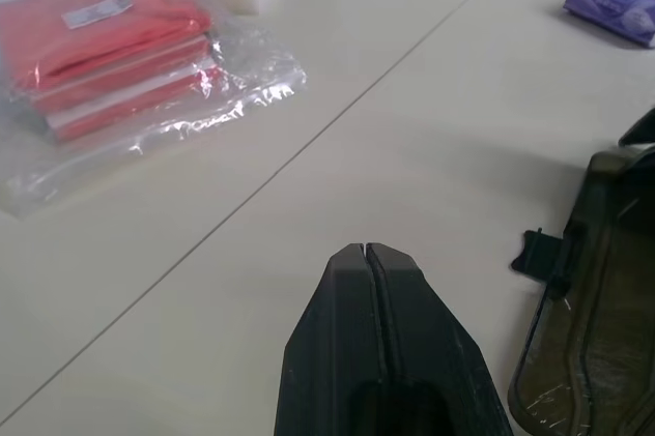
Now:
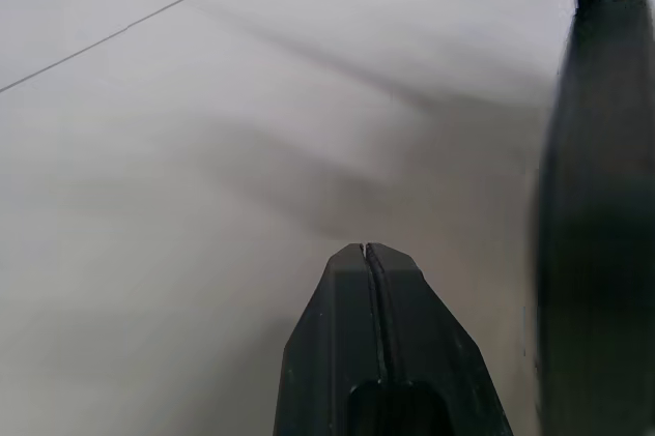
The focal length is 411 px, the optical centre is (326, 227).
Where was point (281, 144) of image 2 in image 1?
hidden
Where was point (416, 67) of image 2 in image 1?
[478, 179]
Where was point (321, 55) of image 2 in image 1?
[404, 180]
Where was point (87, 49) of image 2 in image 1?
[258, 197]
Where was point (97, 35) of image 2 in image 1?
[263, 187]
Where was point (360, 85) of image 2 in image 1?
[431, 201]
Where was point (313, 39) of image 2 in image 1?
[399, 167]
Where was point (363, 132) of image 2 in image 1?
[429, 240]
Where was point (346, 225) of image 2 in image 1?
hidden
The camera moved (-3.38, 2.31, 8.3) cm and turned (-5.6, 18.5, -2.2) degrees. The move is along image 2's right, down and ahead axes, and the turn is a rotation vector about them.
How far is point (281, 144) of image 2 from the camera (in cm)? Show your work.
Match in image 1: hidden, so can't triangulate
Estimated depth ≈ 15.1 cm
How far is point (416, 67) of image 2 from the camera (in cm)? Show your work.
Match in image 1: (478, 179)
Lens distortion: small
Without the rotation = (478, 179) rotated by (5.6, -18.5, 2.2) degrees = (342, 145)
Disparity in y = 145 − 67 = 78 px
Pixels from centre = 145 − 227 = -82 px
Depth = (focal length × move down − pixels from centre × move ahead) / disparity = (411 × 2.31 − (-82) × 8.3) / 78 = (949.41 − (-680.6)) / 78 = 1630.01 / 78 = 20.9 cm
